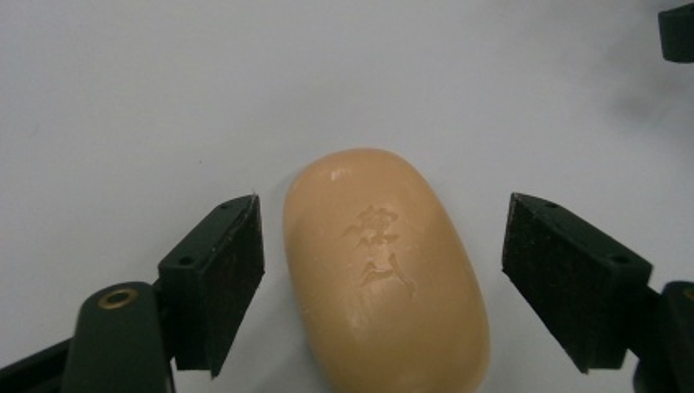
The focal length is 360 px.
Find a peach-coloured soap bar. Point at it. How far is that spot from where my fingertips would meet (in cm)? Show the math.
Where the fingertips would meet: at (377, 220), depth ~ 11.4 cm
Peach-coloured soap bar: at (383, 282), depth ~ 10.7 cm
Ahead = object depth - fingertip depth = 10.7 - 11.4 = -0.7 cm
Right of the fingertips ~ 0.1 cm
Down from the fingertips ~ 1.8 cm
Straight-line distance = sqrt(ahead**2 + right**2 + down**2) = sqrt((-0.7)**2 + 0.1**2 + 1.8**2) = 1.9 cm
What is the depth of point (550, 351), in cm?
12.2
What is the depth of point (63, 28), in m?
0.20
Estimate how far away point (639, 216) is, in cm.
14.7
